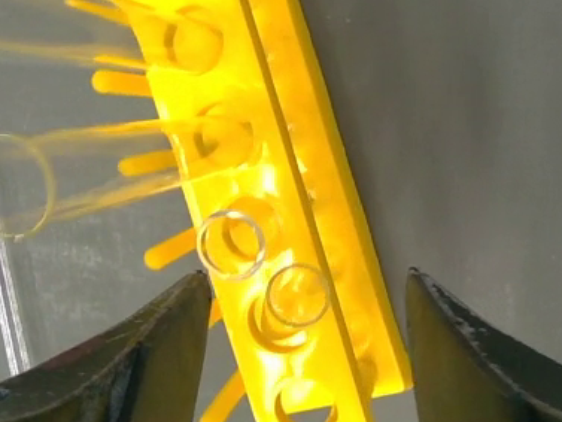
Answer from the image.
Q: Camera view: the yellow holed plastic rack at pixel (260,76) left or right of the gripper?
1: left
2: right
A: 1: left
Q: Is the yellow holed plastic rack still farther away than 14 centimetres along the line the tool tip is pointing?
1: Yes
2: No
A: 2: No
